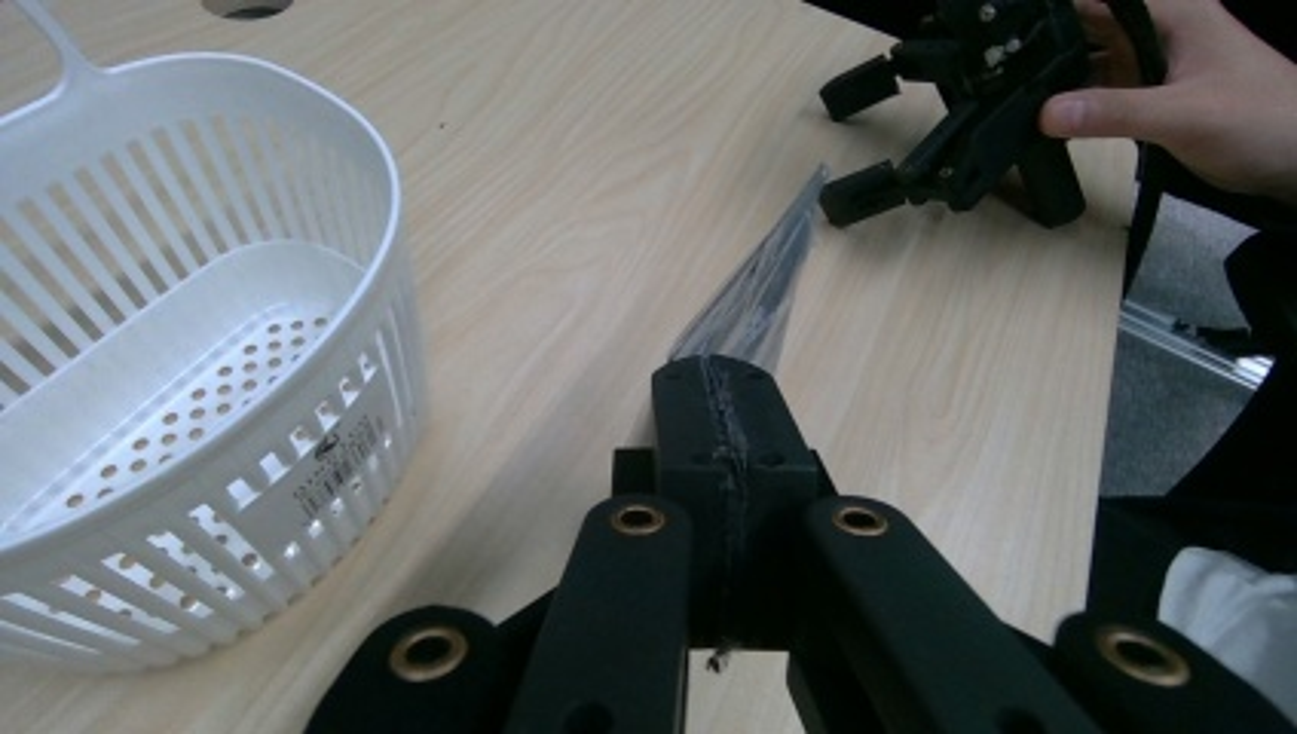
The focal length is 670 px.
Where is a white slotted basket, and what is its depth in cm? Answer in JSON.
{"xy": [307, 426], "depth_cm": 15.3}
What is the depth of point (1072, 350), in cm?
31.7
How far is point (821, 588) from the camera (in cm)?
6.9
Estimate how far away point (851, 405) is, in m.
0.280
